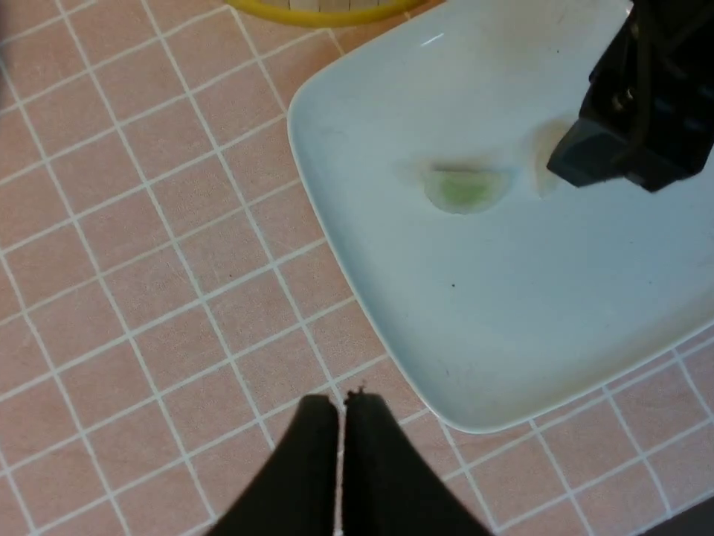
**Less than 0.2 meters from the camera: is that where the plate @ x=518, y=313 is? Write 1 for yes and 0 for no.**
0

**Hey, which is nearer the camera, the spot at x=365, y=470 or the spot at x=5, y=190?**
The spot at x=365, y=470

**Quick sanity check: the spot at x=156, y=458 more than 0.95 meters out from the camera? Write 1 for yes and 0 for no.**
0

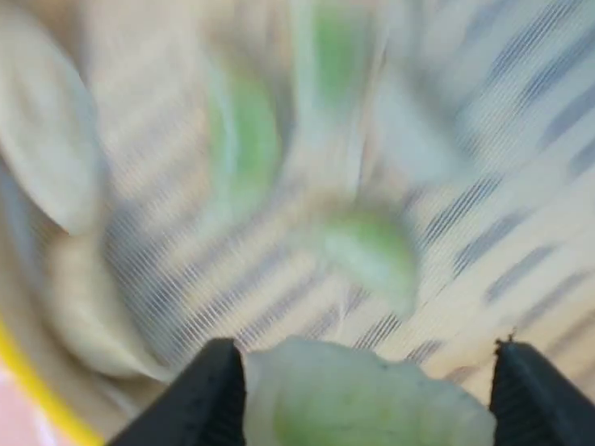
**Less than 0.23 meters from the camera: is that where the pale green translucent crescent dumpling @ x=370, y=427 is? Write 1 for yes and 0 for no.**
1

**Hey, which is nearer the camera, the spot at x=494, y=306 or the spot at x=346, y=368?**
The spot at x=346, y=368

**Quick sanity check: the spot at x=135, y=334 more than 0.42 meters out from the camera? Write 1 for yes and 0 for no.**
0

